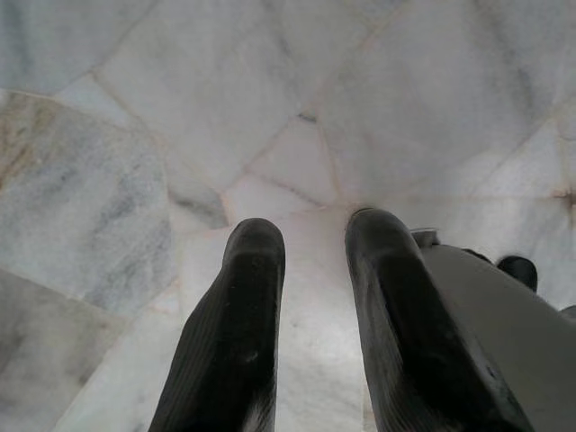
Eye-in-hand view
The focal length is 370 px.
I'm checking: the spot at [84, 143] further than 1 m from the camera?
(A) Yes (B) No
B
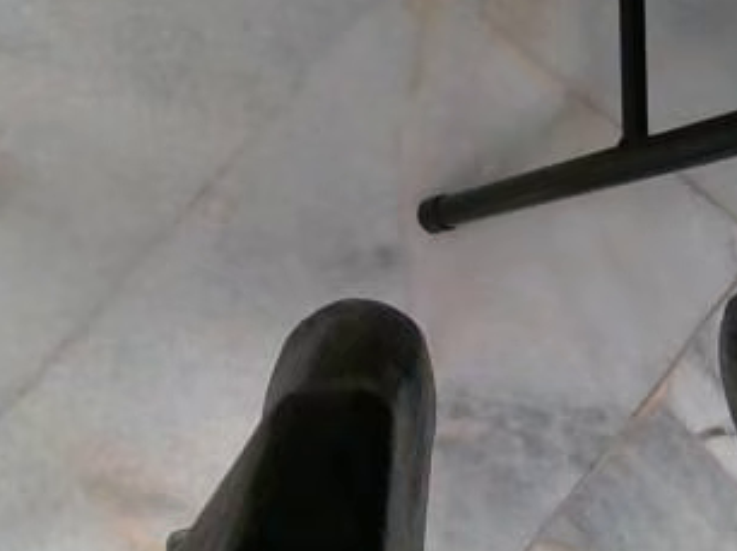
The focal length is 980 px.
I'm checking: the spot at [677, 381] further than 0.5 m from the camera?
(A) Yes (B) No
A
